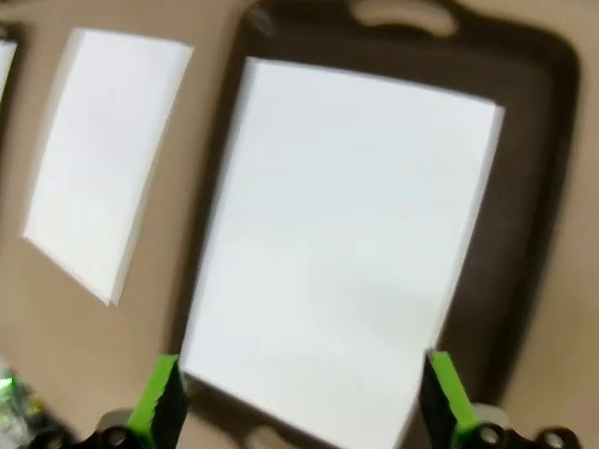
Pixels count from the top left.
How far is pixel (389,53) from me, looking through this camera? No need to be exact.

around 32 cm

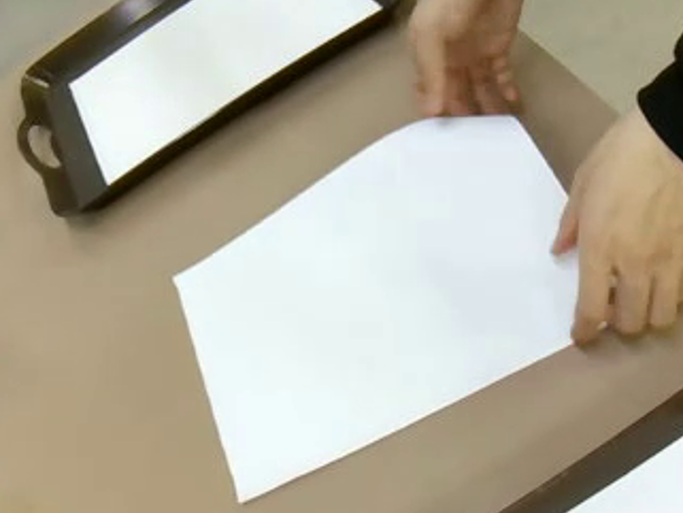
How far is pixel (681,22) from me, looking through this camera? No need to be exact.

around 175 cm

